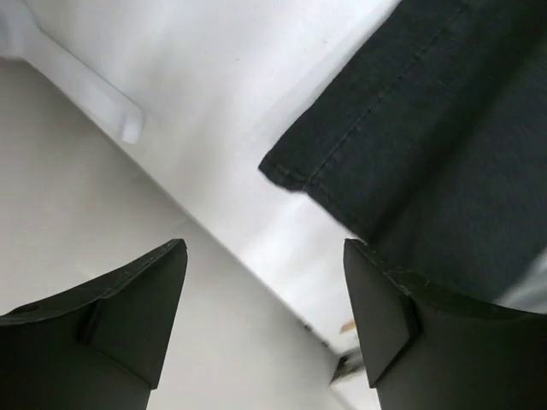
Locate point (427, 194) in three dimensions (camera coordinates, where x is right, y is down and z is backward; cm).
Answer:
(10.6, -1.1, -23.3)

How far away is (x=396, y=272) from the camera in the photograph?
10.0 centimetres

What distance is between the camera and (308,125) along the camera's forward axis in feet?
0.843

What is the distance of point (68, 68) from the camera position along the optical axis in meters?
0.341

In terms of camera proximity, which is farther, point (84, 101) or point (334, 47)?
point (84, 101)

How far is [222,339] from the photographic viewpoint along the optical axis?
37.2 centimetres

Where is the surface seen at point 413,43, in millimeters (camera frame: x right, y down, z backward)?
(85, -103, -205)

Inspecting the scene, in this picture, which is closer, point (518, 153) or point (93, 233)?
point (518, 153)

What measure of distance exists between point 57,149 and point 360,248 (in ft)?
1.317

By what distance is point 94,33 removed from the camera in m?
0.312

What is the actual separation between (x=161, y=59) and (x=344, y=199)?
20.2 cm

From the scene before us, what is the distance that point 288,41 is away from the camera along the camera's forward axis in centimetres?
24.1

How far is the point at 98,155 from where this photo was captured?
0.412 meters

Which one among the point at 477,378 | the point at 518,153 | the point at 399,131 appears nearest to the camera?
the point at 477,378

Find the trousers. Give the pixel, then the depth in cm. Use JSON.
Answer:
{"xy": [410, 145], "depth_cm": 23.1}

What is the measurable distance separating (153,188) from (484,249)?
349 mm

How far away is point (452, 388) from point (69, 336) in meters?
0.077

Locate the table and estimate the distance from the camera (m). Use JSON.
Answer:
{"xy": [222, 94], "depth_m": 0.286}

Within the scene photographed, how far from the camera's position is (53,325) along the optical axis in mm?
63
